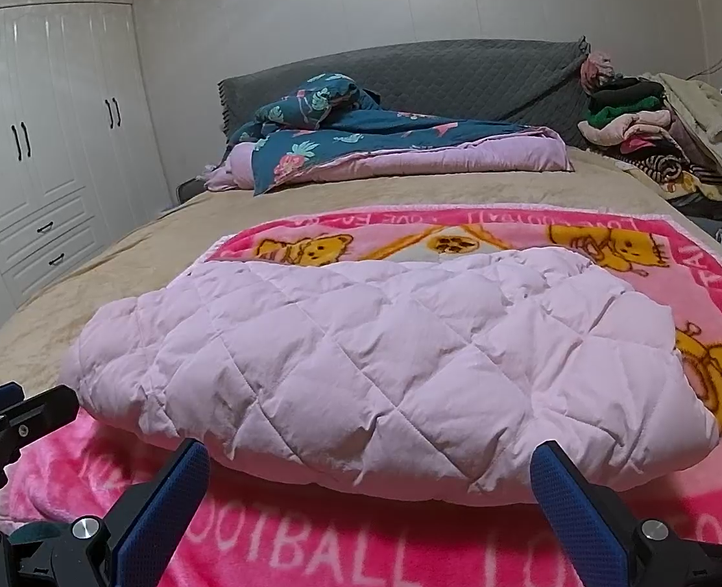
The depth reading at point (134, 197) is 246 cm.
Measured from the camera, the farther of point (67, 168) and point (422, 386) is point (67, 168).
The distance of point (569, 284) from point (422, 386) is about 18 cm.
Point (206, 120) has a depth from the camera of 246 cm.
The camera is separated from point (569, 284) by 32 cm.
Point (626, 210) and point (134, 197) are 283 cm apart.
